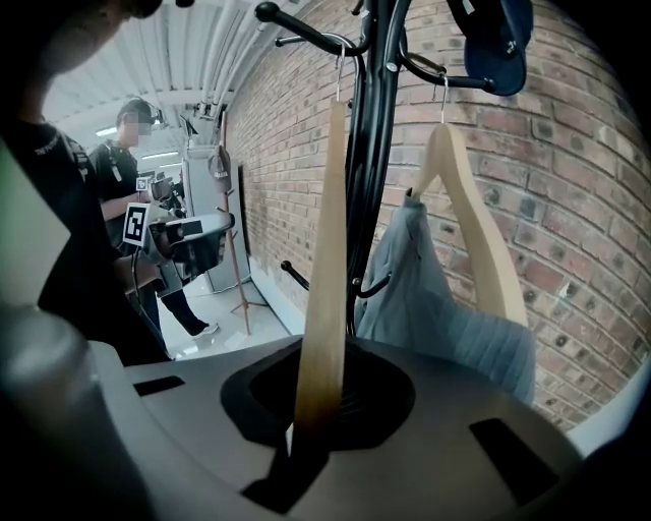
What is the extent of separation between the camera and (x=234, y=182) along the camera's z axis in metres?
1.404

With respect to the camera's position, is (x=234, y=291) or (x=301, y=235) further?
(x=234, y=291)

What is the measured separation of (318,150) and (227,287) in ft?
6.232

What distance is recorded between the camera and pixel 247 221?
1.647 meters

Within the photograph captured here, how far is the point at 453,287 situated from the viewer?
0.328 meters

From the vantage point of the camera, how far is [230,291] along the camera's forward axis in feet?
5.831

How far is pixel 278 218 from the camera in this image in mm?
1011

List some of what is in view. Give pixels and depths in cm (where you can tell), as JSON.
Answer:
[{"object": "black coat rack", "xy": [368, 154], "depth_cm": 14.1}, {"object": "grey garment", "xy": [432, 296]}, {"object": "dark cap", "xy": [498, 42]}]

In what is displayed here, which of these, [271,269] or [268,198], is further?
[271,269]

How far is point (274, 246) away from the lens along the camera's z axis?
119.1 centimetres

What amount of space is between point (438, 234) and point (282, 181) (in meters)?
0.852

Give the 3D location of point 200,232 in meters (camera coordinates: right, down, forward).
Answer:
(-0.182, -0.038, 0.192)

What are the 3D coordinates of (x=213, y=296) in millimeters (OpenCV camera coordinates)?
(-1386, 484, 1666)

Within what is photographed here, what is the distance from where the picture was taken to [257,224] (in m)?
1.375

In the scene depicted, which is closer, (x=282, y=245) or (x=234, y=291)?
(x=282, y=245)

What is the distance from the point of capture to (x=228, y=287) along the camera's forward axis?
178.2 cm

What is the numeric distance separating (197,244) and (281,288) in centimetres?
113.0

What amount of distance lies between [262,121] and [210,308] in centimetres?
194.3
